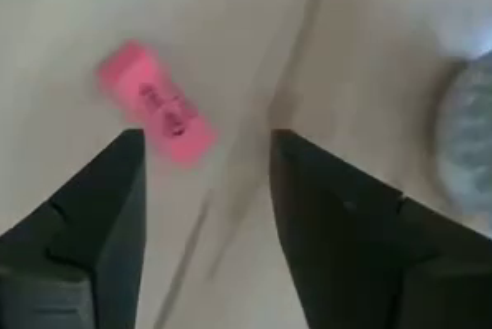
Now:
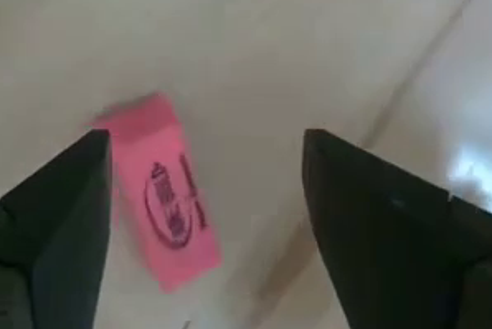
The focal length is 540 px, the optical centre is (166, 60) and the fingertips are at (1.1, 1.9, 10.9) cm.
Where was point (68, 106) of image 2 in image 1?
[68, 65]
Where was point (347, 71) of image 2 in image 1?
out of view
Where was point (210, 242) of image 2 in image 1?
[204, 125]
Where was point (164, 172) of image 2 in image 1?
[151, 89]
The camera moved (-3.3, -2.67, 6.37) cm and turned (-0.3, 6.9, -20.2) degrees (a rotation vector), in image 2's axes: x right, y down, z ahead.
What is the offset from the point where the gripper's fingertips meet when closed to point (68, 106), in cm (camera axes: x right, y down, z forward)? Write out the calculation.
Same point in image 1: (68, 65)
Lens distortion: small
With the camera's turn undone = (68, 65) rotated by (0.3, -6.9, 20.2) degrees = (5, 16)
Shift in y = 16 - 106 = -90 px
Pixels from centre = 16 - 60 = -44 px
Depth = (focal length * move down - pixels from centre * move ahead) / shift = (540 * (-2.67) - (-44) * 6.37) / (-90) = (-1441.8 - (-280.28)) / (-90) = -1161.52 / (-90) = 12.9 cm
Right of the camera = (x - centre x) * depth / focal length = (68 - 166) * 12.9 / 540 = -2.3 cm
Down from the camera = (y - centre y) * depth / focal length = (106 - 60) * 12.9 / 540 = 1.1 cm
Offset = (right, down, depth) - fingertips = (-2.3, 1.1, 12.9) - (1.1, 1.9, 10.9) = (-3.4, -0.8, 2.0) cm
Between the fingers? no
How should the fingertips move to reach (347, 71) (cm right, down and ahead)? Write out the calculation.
Same point in image 1: out of view, so can't triangulate
Depth ~ 17.3 cm
Right of the camera = (x - centre x) * depth / focal length = (347 - 166) * 17.3 / 540 = 5.8 cm
Down from the camera = (y - centre y) * depth / focal length = (71 - 60) * 17.3 / 540 = 0.4 cm
Offset = (right, down, depth) - fingertips = (5.8, 0.4, 17.3) - (1.1, 1.9, 10.9) = (4.7, -1.5, 6.4) cm
Between the fingers? no
